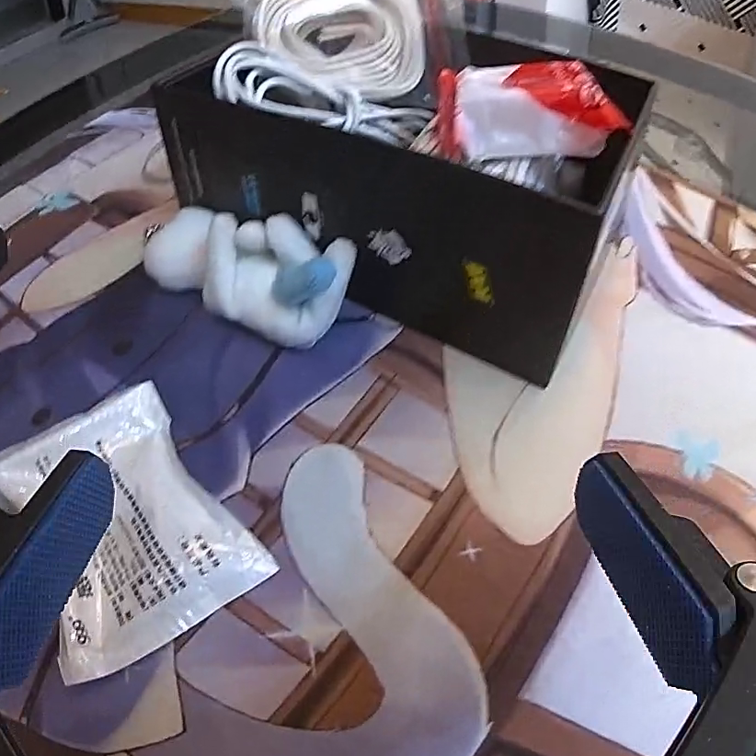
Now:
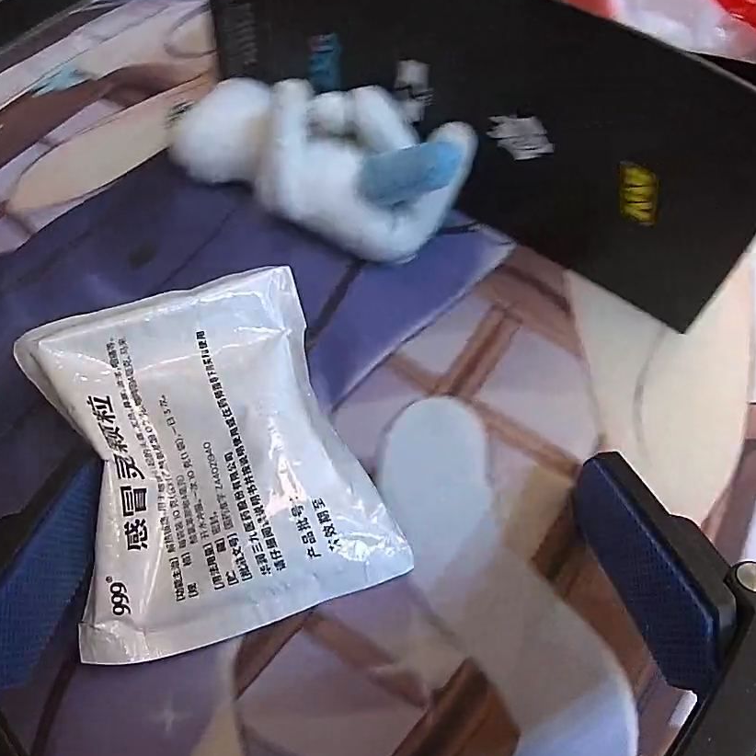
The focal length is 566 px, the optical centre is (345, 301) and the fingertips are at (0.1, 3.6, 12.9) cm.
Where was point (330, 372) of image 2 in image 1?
[252, 428]
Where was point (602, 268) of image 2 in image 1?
[471, 341]
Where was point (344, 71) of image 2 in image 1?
[263, 202]
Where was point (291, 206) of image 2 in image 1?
[226, 309]
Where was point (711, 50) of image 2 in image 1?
[554, 150]
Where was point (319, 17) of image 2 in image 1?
[245, 159]
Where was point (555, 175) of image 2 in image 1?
[420, 273]
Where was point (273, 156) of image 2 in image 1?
[212, 271]
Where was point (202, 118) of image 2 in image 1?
[163, 241]
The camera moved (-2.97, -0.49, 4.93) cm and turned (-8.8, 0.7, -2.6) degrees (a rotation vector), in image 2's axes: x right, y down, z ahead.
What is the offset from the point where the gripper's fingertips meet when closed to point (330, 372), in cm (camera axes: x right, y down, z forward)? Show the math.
In image 1: (252, 428)
Lens distortion: small
With the camera's turn undone = (252, 428) rotated by (8.8, -0.7, 2.6) degrees = (243, 335)
Disparity in x = 243 - 330 = -87 px
Pixels from centre = 243 - 345 = -102 px
Depth = (focal length * move right - pixels from centre * move ahead) / disparity = (566 * (-2.97) - (-102) * 4.93) / (-87) = (-1681.02 - (-502.86)) / (-87) = -1178.16 / (-87) = 13.5 cm
Right of the camera = (x - centre x) * depth / focal length = (330 - 345) * 13.5 / 566 = -0.4 cm
Down from the camera = (y - centre y) * depth / focal length = (372 - 301) * 13.5 / 566 = 1.7 cm
From the fingertips = (right, down, depth) - fingertips = (-0.4, 1.7, 13.5) - (0.1, 3.6, 12.9) = (-0.5, -1.9, 0.6) cm
If I closed now, would that point be between the fingertips? maybe
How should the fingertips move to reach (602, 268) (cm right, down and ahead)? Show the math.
In image 1: (471, 341)
Lens distortion: too large to triangulate
Depth by eye ≈ 14.2 cm
Right of the camera ≈ 7.0 cm
Down from the camera ≈ -0.9 cm
From the fingertips = (right, down, depth) - fingertips = (7.0, -0.9, 14.2) - (0.1, 3.6, 12.9) = (6.9, -4.5, 1.3) cm
If I closed now, would that point be between the fingertips? no
